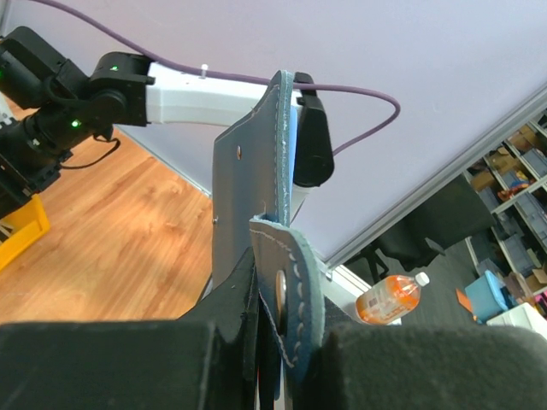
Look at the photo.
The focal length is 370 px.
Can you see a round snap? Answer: yep
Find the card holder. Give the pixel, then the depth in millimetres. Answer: (261, 171), 132 mm
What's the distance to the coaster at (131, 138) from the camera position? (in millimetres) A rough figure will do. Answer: I can't tell, because I don't see any coaster.
